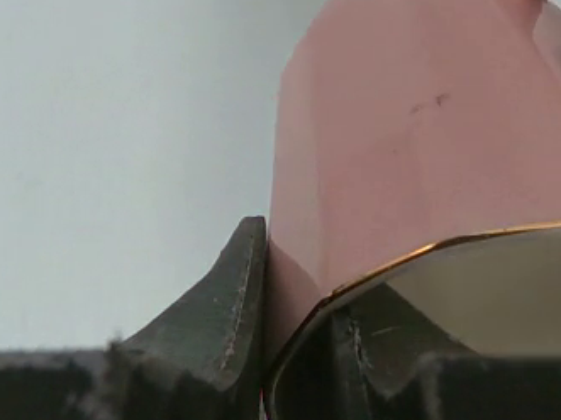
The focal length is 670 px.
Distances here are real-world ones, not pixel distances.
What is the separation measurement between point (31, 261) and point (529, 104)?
0.41 m

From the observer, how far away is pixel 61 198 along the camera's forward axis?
43.9 centimetres

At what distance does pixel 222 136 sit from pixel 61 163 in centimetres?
11.2

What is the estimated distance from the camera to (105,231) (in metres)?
0.43

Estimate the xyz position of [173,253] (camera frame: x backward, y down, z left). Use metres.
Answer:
(-0.426, 0.027, 0.067)

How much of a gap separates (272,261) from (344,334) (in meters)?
0.03

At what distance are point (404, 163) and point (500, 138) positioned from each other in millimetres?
15

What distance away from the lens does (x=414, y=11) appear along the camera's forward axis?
132mm

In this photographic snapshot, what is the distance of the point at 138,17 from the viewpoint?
15.85 inches

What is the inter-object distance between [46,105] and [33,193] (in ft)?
0.20

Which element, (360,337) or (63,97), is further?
(63,97)

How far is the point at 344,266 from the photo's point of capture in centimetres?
9.3

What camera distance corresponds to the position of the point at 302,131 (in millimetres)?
126

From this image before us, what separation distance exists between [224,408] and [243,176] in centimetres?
34.3

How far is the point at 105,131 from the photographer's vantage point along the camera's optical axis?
42.2 cm

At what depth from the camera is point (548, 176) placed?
0.09 m

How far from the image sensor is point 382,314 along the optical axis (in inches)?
3.61

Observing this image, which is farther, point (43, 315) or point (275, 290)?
point (43, 315)

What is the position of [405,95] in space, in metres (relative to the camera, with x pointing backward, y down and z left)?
(-0.112, -0.020, -0.021)

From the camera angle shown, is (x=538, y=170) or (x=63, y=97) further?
(x=63, y=97)

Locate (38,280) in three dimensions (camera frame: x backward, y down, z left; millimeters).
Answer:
(-455, 47, 163)

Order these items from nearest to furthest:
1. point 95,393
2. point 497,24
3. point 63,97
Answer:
point 95,393
point 497,24
point 63,97

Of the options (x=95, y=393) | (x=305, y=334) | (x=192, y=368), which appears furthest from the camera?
(x=305, y=334)
